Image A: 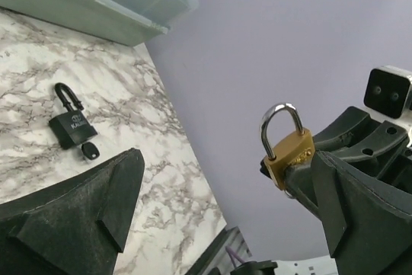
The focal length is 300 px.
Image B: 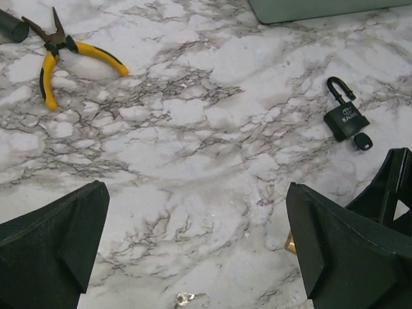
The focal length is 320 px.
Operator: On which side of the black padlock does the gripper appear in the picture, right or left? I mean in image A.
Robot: right
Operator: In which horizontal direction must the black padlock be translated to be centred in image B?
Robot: left
